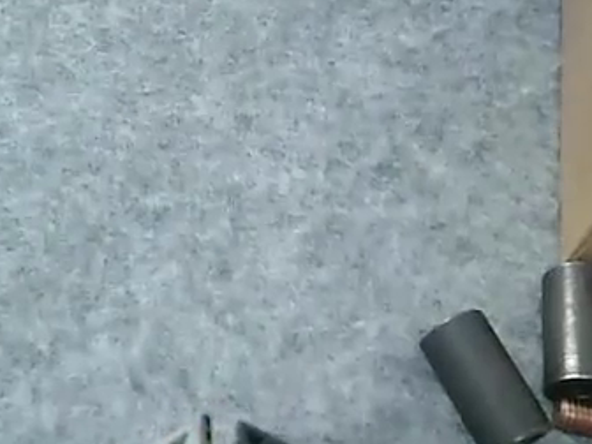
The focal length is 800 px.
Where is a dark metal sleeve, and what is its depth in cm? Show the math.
Position in the image: (480, 377)
Edges: (453, 403), (515, 366)
Size in the image = √((515 − 453)² + (403 − 366)²) = 72 px
Real size ≈ 1.6 cm
Depth = focal length × real size / size in the image = 800 × 1.6 / 72 = 17.8 cm
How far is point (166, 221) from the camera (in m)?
0.201
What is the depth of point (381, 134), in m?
0.221
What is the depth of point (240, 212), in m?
0.204
